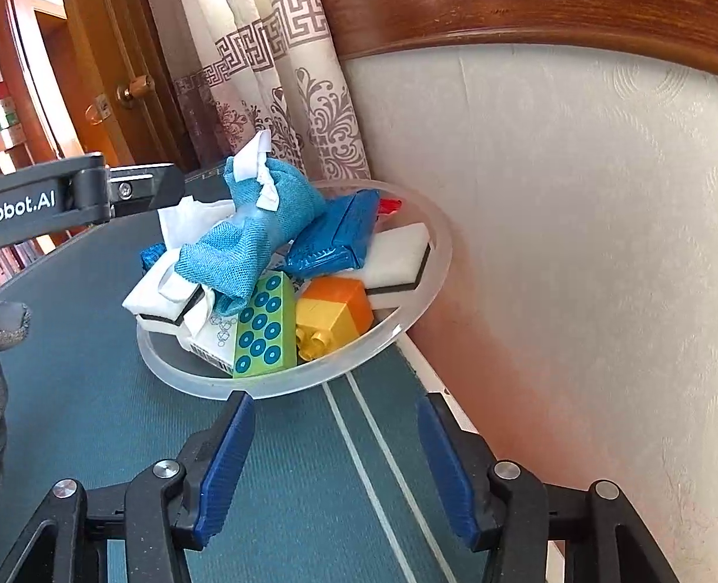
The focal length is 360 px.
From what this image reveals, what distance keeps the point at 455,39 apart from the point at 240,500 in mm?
240

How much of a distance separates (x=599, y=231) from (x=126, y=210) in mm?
178

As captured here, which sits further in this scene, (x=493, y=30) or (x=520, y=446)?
(x=520, y=446)

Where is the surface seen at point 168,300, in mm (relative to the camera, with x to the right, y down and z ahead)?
(-93, 4, 160)

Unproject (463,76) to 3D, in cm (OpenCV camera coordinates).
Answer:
(5.4, -10.8, 15.5)

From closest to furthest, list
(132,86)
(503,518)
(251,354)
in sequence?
(503,518)
(251,354)
(132,86)

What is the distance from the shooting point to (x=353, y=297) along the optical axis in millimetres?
196

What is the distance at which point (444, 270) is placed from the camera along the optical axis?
20.0cm

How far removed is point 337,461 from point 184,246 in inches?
4.92

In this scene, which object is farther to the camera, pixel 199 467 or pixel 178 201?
pixel 178 201

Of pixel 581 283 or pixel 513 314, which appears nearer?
pixel 581 283

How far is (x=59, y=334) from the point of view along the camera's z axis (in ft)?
0.980

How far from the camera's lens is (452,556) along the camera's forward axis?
0.379 ft

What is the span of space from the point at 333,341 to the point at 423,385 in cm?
5.3

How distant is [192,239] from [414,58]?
194mm

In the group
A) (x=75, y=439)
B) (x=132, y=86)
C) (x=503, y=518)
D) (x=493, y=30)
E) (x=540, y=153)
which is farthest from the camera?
(x=132, y=86)

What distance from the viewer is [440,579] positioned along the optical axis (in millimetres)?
109

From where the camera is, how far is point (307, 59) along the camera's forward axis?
0.254 metres

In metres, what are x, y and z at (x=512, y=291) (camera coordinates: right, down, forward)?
(0.088, -0.001, 0.196)

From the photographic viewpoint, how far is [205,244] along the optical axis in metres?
0.160

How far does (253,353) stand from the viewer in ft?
0.553

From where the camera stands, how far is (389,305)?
0.669 feet

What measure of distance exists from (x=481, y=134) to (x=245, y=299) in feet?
0.466
